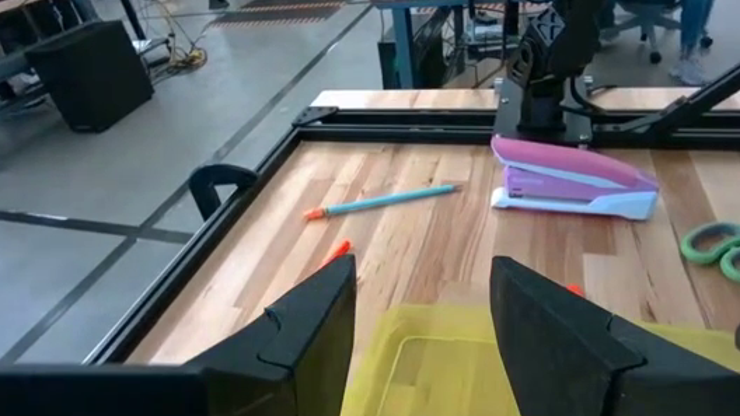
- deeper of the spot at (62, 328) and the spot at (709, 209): The spot at (62, 328)
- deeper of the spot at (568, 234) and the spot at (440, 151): The spot at (440, 151)
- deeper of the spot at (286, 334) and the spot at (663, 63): The spot at (663, 63)
